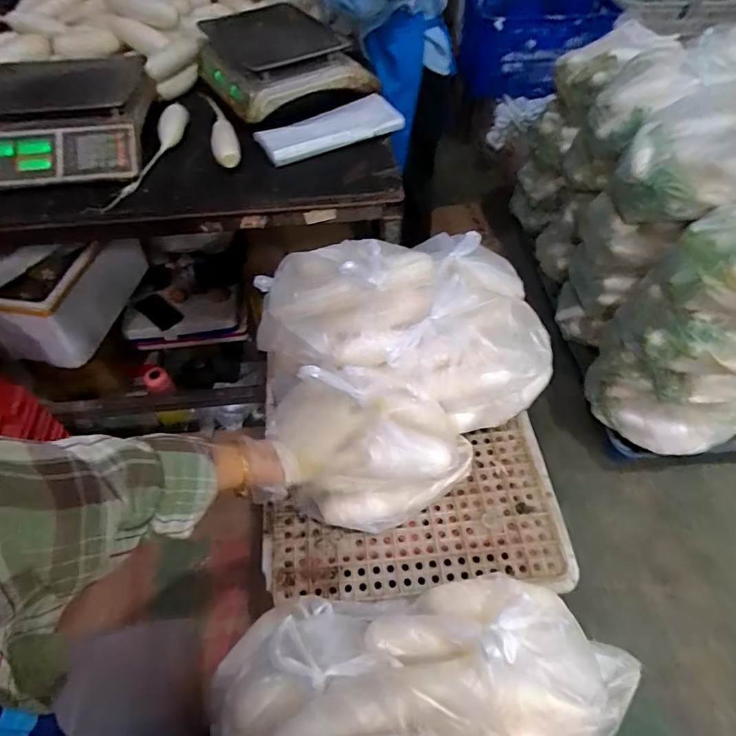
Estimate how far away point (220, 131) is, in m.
0.914
